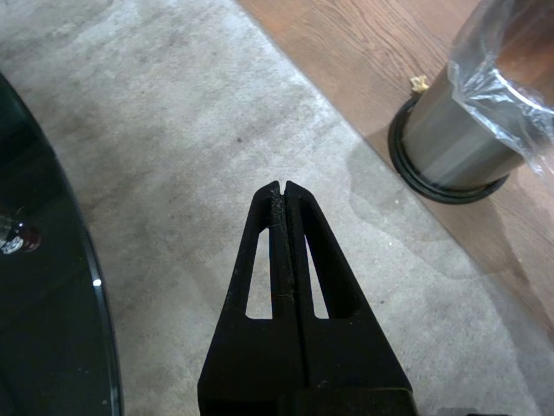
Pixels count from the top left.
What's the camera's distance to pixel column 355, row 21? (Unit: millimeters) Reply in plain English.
887 mm.

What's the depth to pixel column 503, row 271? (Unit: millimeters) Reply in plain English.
Maybe 748 mm.

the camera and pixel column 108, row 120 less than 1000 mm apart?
yes

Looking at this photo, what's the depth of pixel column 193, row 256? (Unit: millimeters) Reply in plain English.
That's 727 mm.

